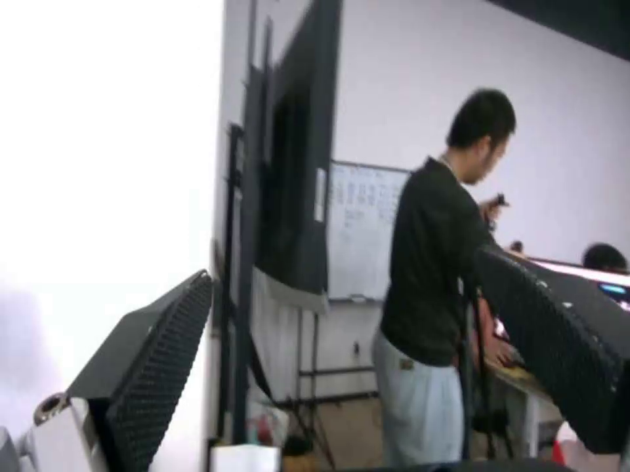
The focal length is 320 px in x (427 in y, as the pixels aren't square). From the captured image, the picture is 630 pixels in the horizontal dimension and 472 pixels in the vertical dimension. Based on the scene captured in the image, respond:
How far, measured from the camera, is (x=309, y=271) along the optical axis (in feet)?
2.243

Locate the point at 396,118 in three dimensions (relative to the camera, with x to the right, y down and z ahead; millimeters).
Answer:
(775, -927, 3077)

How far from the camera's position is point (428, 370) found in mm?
1283

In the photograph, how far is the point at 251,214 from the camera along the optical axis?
2.625 feet

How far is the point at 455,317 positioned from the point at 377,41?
2401mm

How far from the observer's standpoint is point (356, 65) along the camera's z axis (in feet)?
9.798

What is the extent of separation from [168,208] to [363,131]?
2.648 meters

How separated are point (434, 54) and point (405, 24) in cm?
35.6

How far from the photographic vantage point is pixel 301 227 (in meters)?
0.692

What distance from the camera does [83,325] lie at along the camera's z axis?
605mm

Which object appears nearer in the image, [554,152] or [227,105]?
[227,105]

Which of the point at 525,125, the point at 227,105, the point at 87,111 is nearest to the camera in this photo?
the point at 87,111

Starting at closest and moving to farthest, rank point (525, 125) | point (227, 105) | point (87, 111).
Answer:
point (87, 111)
point (227, 105)
point (525, 125)

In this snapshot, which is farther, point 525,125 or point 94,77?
point 525,125

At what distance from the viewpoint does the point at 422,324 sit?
4.221ft

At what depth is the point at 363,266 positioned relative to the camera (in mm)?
3215

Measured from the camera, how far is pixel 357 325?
3330 mm

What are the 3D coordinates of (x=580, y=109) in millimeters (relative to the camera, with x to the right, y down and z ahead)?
(3081, -1207, 3705)

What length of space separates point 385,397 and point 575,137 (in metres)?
3.889

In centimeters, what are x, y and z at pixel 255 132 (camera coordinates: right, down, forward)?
(-14.7, -21.1, 78.6)

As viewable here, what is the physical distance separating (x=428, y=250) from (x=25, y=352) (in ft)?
3.903

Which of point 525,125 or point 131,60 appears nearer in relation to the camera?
point 131,60

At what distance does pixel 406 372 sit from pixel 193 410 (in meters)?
0.885
